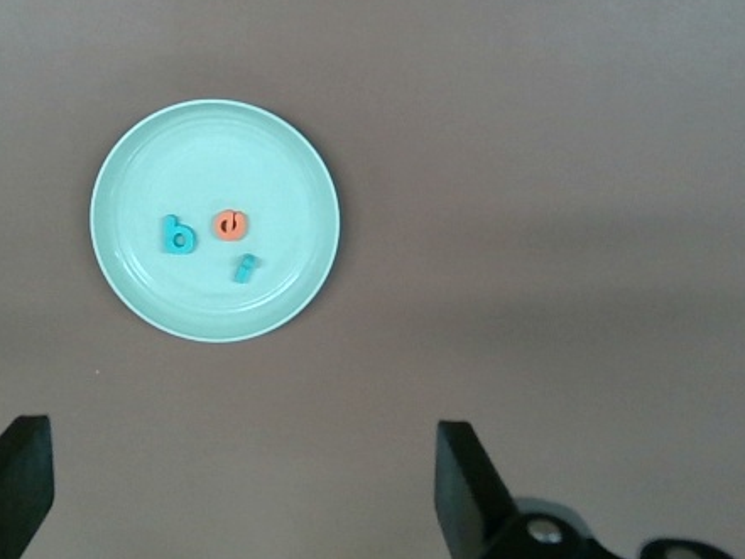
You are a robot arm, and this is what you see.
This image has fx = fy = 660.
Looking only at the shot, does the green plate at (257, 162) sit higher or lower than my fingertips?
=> Higher.
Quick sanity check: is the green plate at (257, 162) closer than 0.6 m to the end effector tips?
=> Yep.
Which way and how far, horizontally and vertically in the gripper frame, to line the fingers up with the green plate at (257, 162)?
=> 0.014 m to the left, 0.044 m up.
